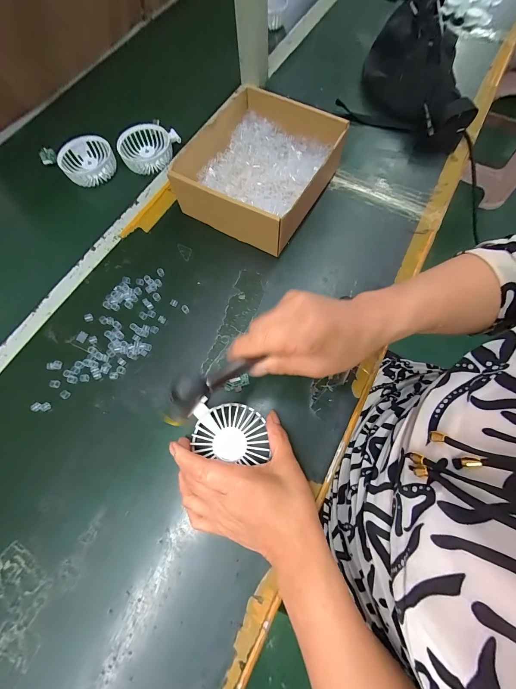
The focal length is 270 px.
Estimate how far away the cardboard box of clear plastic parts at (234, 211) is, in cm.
40.4
